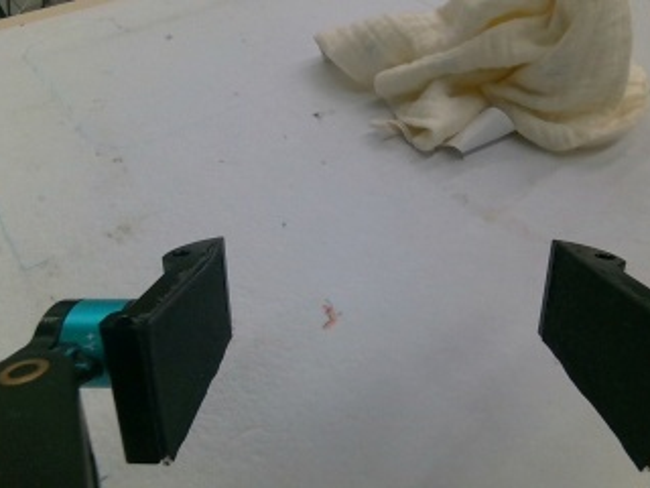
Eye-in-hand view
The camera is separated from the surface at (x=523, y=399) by 15.3 cm.
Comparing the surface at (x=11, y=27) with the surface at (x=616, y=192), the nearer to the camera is the surface at (x=616, y=192).
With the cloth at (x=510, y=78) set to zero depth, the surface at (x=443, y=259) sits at -4.7 cm.
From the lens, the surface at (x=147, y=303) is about 7.2 cm away.
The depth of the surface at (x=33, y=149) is 25.4 cm.
